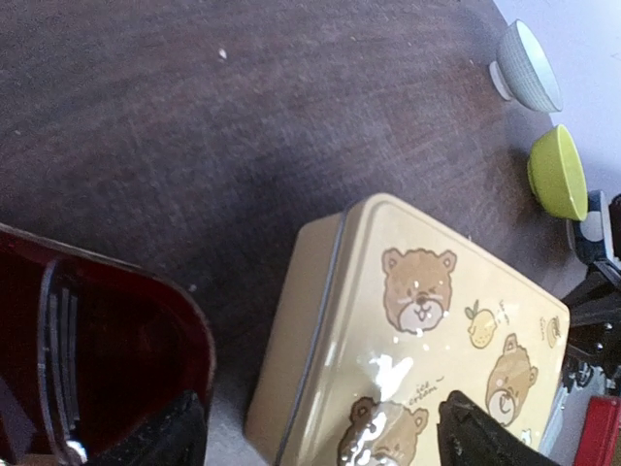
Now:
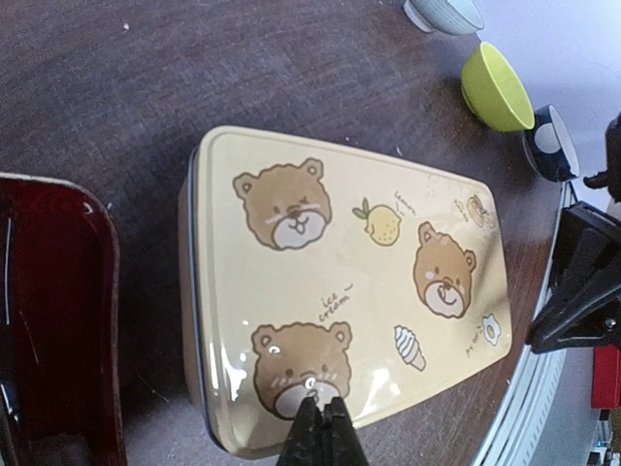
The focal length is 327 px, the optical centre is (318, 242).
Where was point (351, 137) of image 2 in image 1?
hidden
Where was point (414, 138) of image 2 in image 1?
[484, 224]
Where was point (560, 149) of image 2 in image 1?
[602, 240]
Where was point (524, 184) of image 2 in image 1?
[558, 263]
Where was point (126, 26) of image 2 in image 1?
[222, 53]
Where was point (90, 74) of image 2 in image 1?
[177, 111]
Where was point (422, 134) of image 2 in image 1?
[491, 219]
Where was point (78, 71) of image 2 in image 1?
[162, 104]
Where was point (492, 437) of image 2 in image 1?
out of view
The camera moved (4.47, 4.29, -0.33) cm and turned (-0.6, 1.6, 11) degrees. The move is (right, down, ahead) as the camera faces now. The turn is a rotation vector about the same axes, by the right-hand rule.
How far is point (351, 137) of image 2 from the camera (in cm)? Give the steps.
Same point in image 1: hidden, so can't triangulate
Estimated depth: about 21.2 cm
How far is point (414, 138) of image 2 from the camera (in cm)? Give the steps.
Same point in image 1: (484, 224)
Lens distortion: too large to triangulate
Estimated depth: about 25.0 cm
